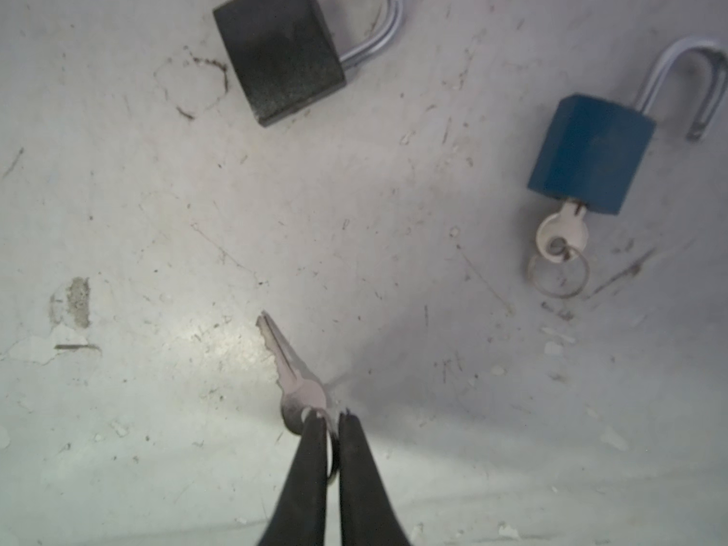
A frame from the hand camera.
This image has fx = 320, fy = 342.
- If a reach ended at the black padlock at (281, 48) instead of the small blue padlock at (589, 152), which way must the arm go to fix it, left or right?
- right
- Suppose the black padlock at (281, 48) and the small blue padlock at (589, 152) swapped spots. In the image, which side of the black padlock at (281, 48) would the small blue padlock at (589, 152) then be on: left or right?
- left
